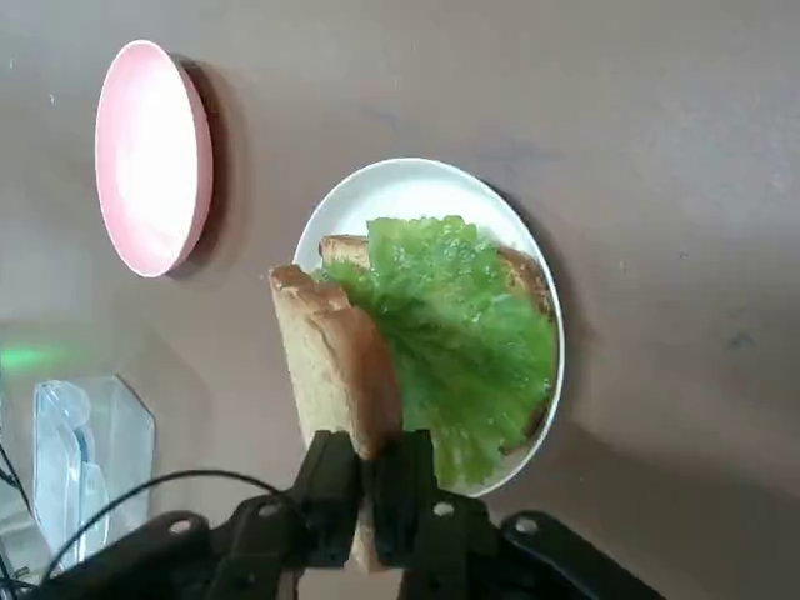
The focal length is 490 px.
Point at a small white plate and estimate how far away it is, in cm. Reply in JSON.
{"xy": [376, 188], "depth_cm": 27.0}
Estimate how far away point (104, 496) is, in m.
0.490
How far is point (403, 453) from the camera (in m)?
0.131
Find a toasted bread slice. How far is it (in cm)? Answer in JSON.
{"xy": [523, 268], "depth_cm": 21.4}
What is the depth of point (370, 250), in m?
0.243
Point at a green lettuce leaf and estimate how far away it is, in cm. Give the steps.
Location: (456, 325)
Edges: (390, 219), (518, 445)
Size in pixels = sqrt((518 - 390)**2 + (445 - 219)**2) = 260 px
Physical size ~ 12.2 cm
Distance from the camera = focal length * physical size / size in pixels = 490 * 12.2 / 260 = 23.0 cm
